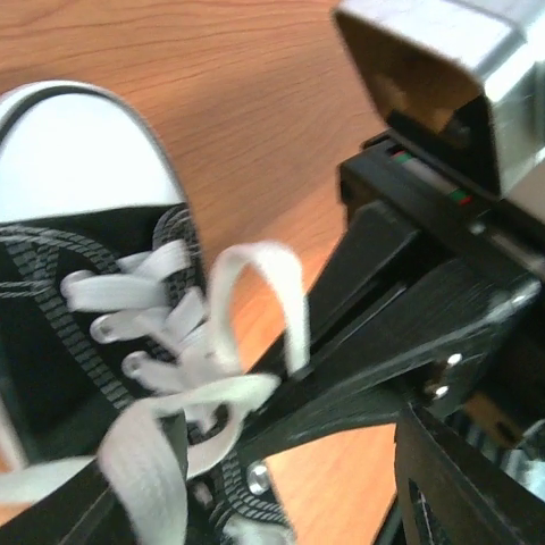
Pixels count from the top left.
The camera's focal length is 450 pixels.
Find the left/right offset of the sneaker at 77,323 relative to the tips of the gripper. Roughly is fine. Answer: 7 cm to the left
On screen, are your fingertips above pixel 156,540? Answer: yes
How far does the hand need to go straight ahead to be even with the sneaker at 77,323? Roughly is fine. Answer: 5 cm
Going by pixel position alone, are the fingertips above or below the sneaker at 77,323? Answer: below
